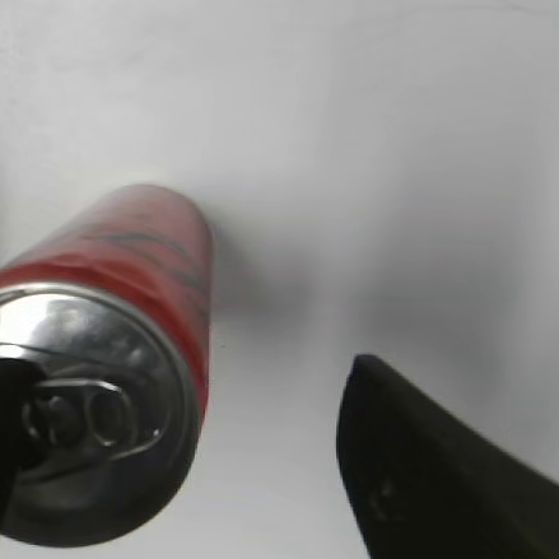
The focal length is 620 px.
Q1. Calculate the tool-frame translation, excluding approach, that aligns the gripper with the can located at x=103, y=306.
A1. left by 1.5 centimetres and up by 2.0 centimetres

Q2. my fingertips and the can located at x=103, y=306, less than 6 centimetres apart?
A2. yes

